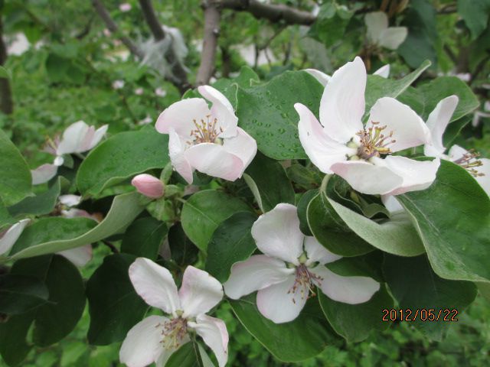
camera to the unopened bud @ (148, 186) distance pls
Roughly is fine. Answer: 23 centimeters
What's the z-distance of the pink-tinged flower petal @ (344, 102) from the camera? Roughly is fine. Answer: 22 centimeters
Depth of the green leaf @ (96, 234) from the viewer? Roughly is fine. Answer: 22 centimeters
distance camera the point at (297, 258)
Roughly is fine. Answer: 23 centimeters
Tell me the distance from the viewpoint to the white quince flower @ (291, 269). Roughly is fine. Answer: 23 centimeters
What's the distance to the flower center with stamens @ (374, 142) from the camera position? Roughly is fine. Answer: 22 centimeters
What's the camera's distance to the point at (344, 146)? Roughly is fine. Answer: 22 centimeters
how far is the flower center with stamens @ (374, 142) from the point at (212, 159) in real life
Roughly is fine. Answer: 6 centimeters
